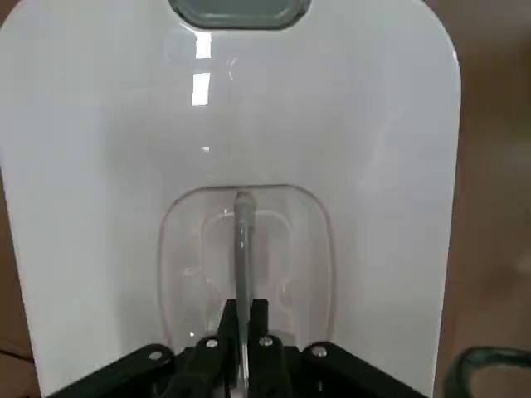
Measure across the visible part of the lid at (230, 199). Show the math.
Physical size ≈ 22.0 cm
Edge pixels: (7, 199), (452, 199)
Apparent size = 452 - 7 = 445 px
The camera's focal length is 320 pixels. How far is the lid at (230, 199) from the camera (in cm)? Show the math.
Depth = focal length · physical size / apparent size = 320 · 22.0 / 445 = 15.8 cm
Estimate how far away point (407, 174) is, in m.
0.165
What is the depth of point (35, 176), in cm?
14.4
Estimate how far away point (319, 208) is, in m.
0.168
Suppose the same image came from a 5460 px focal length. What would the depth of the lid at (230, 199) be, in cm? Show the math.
Depth = focal length · physical size / apparent size = 5460 · 22.0 / 445 = 269.9 cm
